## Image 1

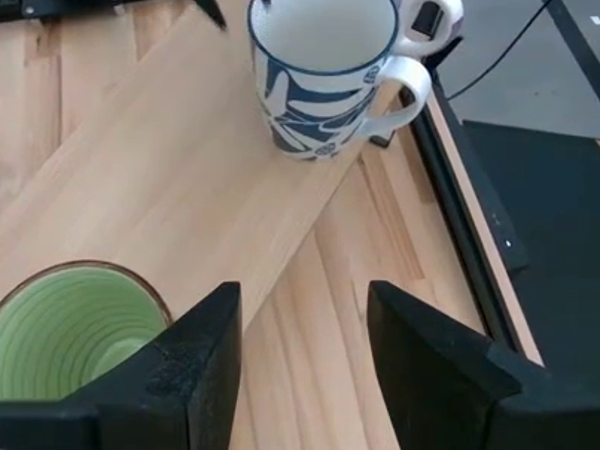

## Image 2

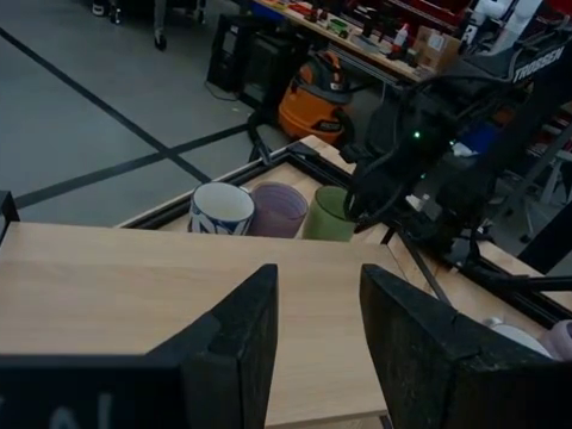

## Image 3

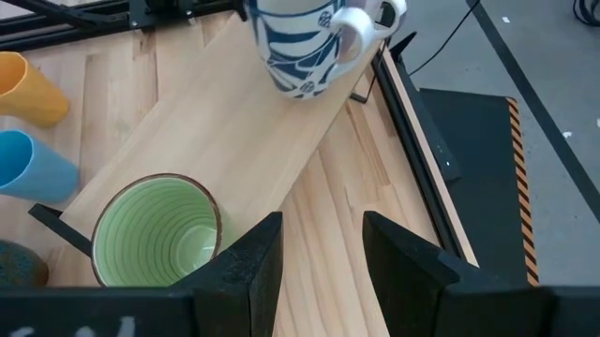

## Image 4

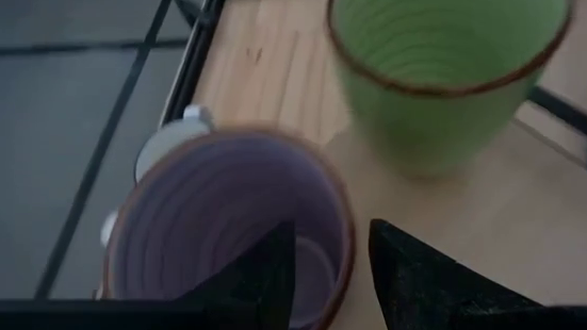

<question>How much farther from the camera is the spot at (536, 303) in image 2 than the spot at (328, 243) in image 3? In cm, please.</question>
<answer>28.2 centimetres.</answer>
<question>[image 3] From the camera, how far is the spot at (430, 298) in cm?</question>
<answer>Around 6.3 centimetres.</answer>
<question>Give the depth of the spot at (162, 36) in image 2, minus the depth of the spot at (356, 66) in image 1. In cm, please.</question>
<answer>352.9 centimetres.</answer>
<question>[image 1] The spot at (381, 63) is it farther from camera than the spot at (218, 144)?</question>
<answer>Nope.</answer>
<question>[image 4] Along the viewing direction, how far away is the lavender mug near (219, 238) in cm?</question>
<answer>Around 15.0 centimetres.</answer>
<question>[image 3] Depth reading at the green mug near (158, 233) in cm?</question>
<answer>Around 25.7 centimetres.</answer>
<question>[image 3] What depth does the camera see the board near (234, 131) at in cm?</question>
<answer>Around 34.9 centimetres.</answer>
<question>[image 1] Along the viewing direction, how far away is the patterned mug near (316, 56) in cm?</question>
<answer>Around 26.9 centimetres.</answer>
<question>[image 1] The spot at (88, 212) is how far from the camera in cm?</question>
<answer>Around 33.5 centimetres.</answer>
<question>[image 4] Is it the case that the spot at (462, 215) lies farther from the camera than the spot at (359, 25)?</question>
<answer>Yep.</answer>
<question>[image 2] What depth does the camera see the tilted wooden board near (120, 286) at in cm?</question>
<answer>Around 32.1 centimetres.</answer>
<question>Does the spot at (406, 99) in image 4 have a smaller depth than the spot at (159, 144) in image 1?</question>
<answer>Yep.</answer>
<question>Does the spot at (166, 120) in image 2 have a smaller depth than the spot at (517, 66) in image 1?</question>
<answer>Nope.</answer>
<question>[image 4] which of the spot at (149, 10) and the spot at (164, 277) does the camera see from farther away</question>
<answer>The spot at (149, 10).</answer>
